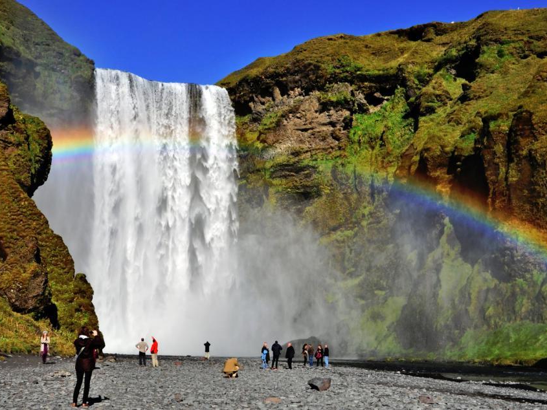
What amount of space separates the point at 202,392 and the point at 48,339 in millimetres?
10882

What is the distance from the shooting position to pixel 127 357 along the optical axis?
38.4 metres

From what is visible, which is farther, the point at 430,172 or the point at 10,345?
the point at 430,172

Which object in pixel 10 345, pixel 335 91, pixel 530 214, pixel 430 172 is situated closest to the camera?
pixel 10 345

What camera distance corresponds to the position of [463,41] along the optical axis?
72.0m

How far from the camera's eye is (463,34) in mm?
76652

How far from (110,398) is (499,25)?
2628 inches

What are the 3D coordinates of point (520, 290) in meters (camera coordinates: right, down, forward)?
(18.98, 6.59, 46.41)

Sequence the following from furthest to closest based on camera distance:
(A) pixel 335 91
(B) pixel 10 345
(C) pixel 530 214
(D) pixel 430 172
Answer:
1. (A) pixel 335 91
2. (D) pixel 430 172
3. (C) pixel 530 214
4. (B) pixel 10 345

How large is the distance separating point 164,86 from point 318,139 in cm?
1912

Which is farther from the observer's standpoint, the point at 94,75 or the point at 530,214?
the point at 94,75

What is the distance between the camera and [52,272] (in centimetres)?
3626

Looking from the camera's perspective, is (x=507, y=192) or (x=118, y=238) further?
(x=118, y=238)

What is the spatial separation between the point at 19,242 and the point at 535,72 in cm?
4922

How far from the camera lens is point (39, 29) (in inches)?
2319

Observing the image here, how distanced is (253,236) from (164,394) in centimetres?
5212

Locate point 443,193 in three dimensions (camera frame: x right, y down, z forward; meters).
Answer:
(16.37, -1.09, 57.98)

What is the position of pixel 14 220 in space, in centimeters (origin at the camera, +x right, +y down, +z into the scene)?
(-1494, 91, 3425)

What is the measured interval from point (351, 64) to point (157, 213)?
30439mm

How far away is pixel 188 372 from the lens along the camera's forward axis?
91.5ft

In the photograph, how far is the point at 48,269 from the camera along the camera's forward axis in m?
36.0

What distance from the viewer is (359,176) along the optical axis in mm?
67783

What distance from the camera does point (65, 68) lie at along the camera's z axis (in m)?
58.7
